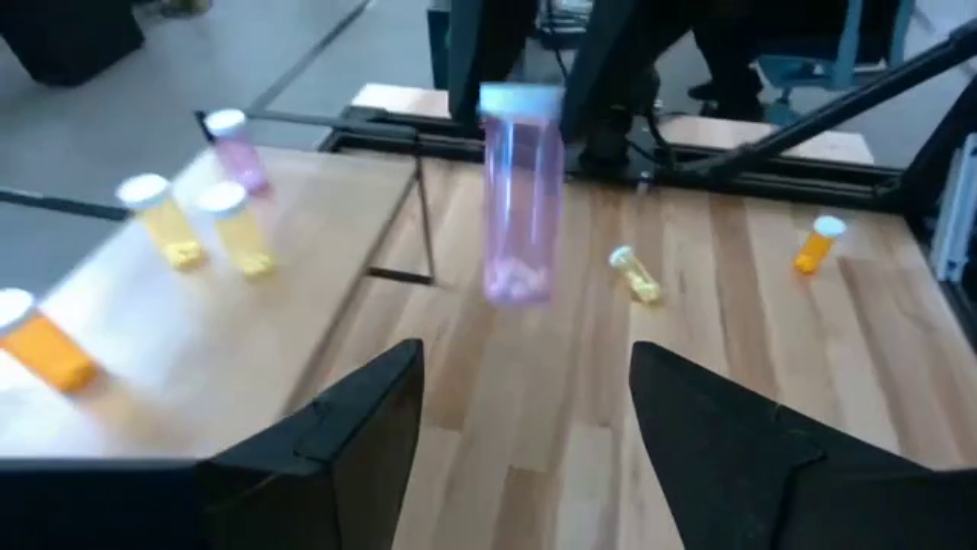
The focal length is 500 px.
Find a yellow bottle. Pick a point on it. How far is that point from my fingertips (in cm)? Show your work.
Where the fingertips would meet: pixel (537, 365), depth ≈ 11.0 cm
Yellow bottle: pixel (144, 193), depth ≈ 30.2 cm
Ahead = object depth - fingertip depth = 30.2 - 11.0 = 19.2 cm
Right of the fingertips ≈ -22.4 cm
Down from the fingertips ≈ -7.2 cm
Straight-line distance = √(ahead² + right² + down²) = √(19.2² + (-22.4)² + (-7.2)²) = 30.4 cm
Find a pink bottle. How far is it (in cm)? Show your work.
Location: (225, 122)
Edges: (222, 111), (252, 194)
Span in the image = √((252 - 222)² + (194 - 111)²) = 88 px
Physical span ≈ 6.6 cm
Depth = focal length · physical span / span in the image = 500 · 6.6 / 88 = 37.5 cm
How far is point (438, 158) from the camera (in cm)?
68.2
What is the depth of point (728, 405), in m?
0.074
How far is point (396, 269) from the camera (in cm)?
54.0
